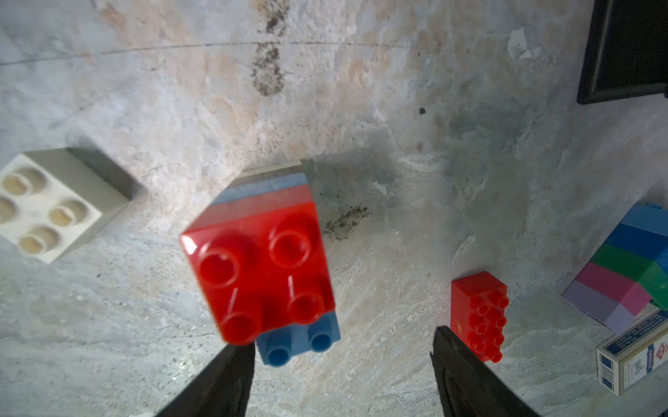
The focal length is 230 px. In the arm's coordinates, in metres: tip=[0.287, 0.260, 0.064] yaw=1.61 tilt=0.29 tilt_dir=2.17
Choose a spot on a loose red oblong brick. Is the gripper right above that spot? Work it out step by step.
Loose red oblong brick: pixel (476, 310)
Going straight down, the gripper lands at: (319, 261)
Gap right in the picture: about 0.104 m
Gap up in the picture: about -0.036 m
Picture right, in the arm's axes = (cos(yaw), sin(yaw)) = (cos(1.61), sin(1.61)) = (-0.039, 0.999)
Picture up, in the arm's axes = (-sin(yaw), cos(yaw)) = (-0.999, -0.039)
Move = gap right * picture right + gap up * picture up = 0.104 * (-0.039, 0.999) + (-0.036) * (-0.999, -0.039) = (0.032, 0.105) m
Goal = tip + move = (0.287, 0.260) + (0.032, 0.105) = (0.319, 0.365) m
Length of the move = sqrt(0.032^2 + 0.105^2) = 0.110 m
Lined up (within 0.02 m)? 0.110 >= 0.02, so no
